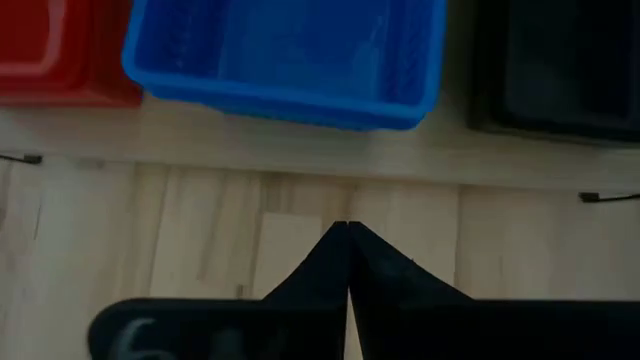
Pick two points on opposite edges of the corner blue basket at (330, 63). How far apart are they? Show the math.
Physical size ≈ 11.5 cm
Opposite edges: (123, 65), (440, 65)
Apparent size = 440 - 123 = 317 px
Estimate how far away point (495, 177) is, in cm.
18.3
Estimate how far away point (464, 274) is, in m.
0.216
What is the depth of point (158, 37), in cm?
12.7
